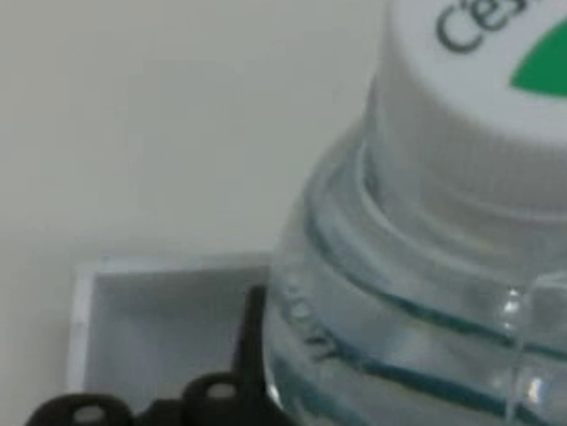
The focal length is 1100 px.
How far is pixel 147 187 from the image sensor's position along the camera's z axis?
0.32 metres

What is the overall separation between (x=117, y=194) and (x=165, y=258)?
0.10 meters

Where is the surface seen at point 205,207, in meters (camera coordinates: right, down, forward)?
(-0.022, -0.002, 0.311)

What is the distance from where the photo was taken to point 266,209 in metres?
0.31

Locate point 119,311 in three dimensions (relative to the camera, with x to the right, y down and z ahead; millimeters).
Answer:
(-34, 20, 227)

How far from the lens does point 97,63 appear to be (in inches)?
13.21

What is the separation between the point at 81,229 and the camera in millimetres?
310

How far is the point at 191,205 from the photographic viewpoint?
0.31m

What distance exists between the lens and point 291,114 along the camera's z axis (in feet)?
1.06

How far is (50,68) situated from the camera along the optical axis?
336 mm

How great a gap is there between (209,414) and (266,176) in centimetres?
17.8

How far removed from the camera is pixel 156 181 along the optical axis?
1.034 ft

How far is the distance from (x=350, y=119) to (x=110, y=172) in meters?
0.07

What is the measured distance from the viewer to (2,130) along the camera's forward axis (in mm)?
326

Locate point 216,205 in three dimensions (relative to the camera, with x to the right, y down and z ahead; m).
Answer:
(-0.019, -0.002, 0.311)

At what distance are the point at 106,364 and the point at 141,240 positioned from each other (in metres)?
0.08
